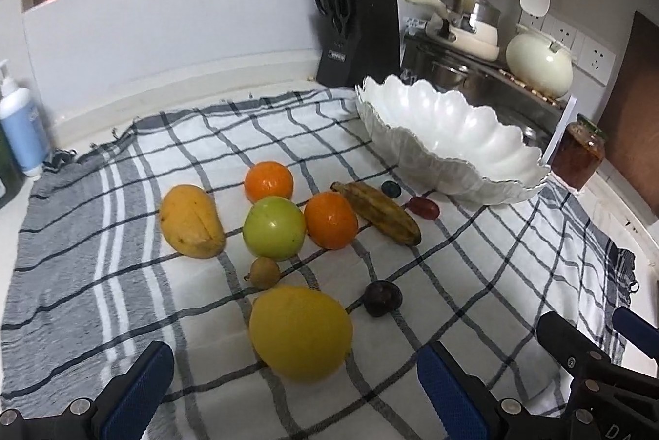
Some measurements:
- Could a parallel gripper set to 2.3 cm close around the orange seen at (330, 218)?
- Nope.
